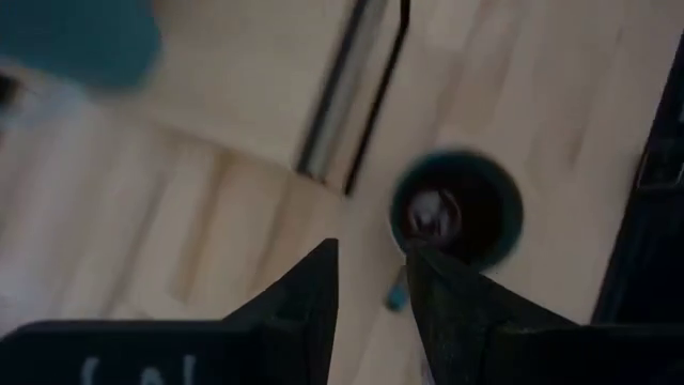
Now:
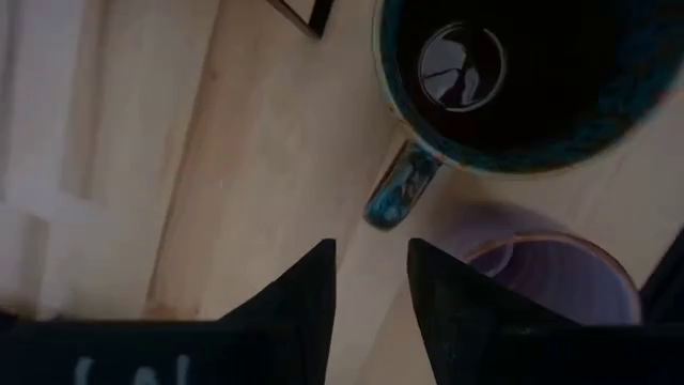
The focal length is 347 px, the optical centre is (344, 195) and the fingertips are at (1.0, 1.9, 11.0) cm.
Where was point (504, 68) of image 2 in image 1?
[460, 215]
